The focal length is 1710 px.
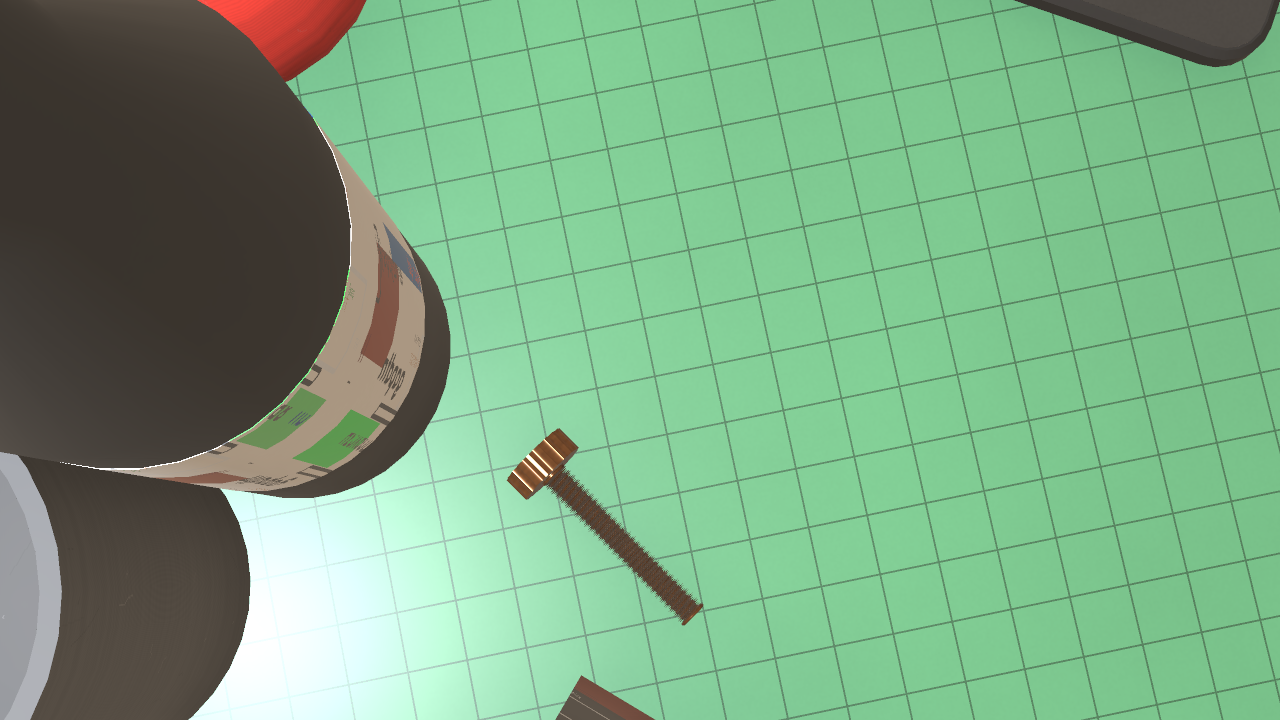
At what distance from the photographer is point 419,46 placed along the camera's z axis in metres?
0.350

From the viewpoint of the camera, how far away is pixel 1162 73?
0.348 m

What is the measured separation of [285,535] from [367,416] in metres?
0.068

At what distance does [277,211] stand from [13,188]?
46 millimetres

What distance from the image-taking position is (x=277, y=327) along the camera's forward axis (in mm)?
203

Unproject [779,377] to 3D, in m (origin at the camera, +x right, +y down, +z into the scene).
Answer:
(0.028, 0.004, 0.342)

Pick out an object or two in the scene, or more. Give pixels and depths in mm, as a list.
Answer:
- bolt [551,473]: 329 mm

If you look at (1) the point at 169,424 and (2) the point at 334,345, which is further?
(2) the point at 334,345

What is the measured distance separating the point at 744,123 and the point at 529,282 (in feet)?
0.178

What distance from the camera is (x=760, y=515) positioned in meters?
0.338

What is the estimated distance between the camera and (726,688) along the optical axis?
1.098 feet

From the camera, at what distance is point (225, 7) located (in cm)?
29.6

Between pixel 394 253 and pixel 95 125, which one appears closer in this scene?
pixel 95 125

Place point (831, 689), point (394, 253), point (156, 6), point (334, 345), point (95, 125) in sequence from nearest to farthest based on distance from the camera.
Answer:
point (95, 125), point (156, 6), point (334, 345), point (394, 253), point (831, 689)

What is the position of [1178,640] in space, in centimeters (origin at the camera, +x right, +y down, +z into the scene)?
(10.6, 5.5, 33.5)

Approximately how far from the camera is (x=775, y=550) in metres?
0.338

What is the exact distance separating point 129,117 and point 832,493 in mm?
196

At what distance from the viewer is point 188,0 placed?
0.675 ft
